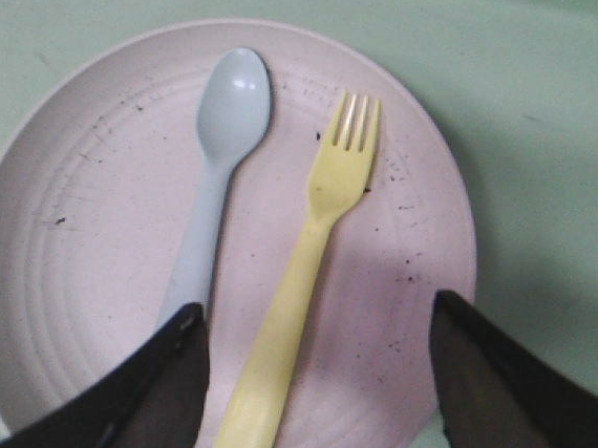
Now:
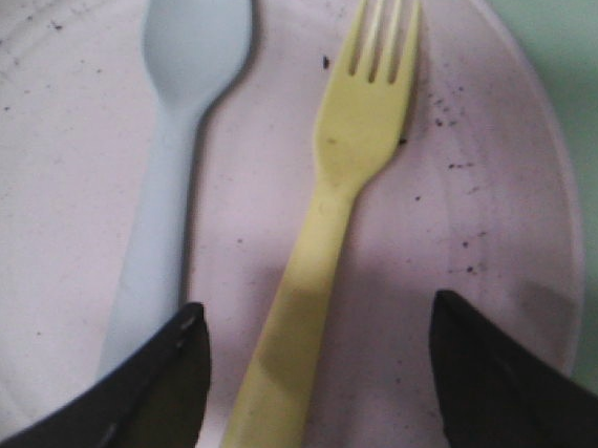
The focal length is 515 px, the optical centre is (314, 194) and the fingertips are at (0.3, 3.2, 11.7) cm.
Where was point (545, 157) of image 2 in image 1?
[455, 203]
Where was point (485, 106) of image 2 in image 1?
[421, 168]
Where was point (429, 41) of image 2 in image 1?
[386, 124]
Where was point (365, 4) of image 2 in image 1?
[345, 100]
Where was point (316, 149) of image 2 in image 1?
[308, 194]
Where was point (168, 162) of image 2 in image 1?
[208, 199]
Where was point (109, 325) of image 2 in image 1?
[160, 312]
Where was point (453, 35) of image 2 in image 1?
[401, 121]
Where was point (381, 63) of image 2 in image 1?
[354, 138]
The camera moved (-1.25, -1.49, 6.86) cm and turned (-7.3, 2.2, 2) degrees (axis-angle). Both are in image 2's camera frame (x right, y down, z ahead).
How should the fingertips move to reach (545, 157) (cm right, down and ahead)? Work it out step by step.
Match in image 1: (455, 203)
Lens distortion: small
Without the rotation = (455, 203) rotated by (7.3, -2.2, -2) degrees = (434, 133)
Parallax in x = 434 - 545 = -111 px
Pixels from centre = 434 - 314 = 120 px
Depth = (focal length * move right - pixels from centre * move ahead) / parallax = (515 * (-1.25) - 120 * 6.86) / (-111) = (-643.75 - 823.2) / (-111) = -1466.95 / (-111) = 13.2 cm
Right of the camera = (x - centre x) * depth / focal length = (545 - 314) * 13.2 / 515 = 5.9 cm
Down from the camera = (y - centre y) * depth / focal length = (157 - 194) * 13.2 / 515 = -0.9 cm
From the fingertips = (right, down, depth) - fingertips = (5.9, -0.9, 13.2) - (0.3, 3.2, 11.7) = (5.6, -4.1, 1.5) cm
Between the fingers? no
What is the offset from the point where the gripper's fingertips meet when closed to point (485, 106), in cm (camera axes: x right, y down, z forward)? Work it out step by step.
Match in image 1: (421, 168)
Lens distortion: small
Without the rotation = (421, 168) rotated by (7.3, -2.2, -2) degrees = (400, 98)
Parallax in x = 400 - 485 = -85 px
Pixels from centre = 400 - 314 = 86 px
Depth = (focal length * move right - pixels from centre * move ahead) / parallax = (515 * (-1.25) - 86 * 6.86) / (-85) = (-643.75 - 589.96) / (-85) = -1233.71 / (-85) = 14.5 cm
Right of the camera = (x - centre x) * depth / focal length = (485 - 314) * 14.5 / 515 = 4.8 cm
Down from the camera = (y - centre y) * depth / focal length = (106 - 194) * 14.5 / 515 = -2.5 cm
From the fingertips = (right, down, depth) - fingertips = (4.8, -2.5, 14.5) - (0.3, 3.2, 11.7) = (4.5, -5.7, 2.8) cm
Between the fingers? no
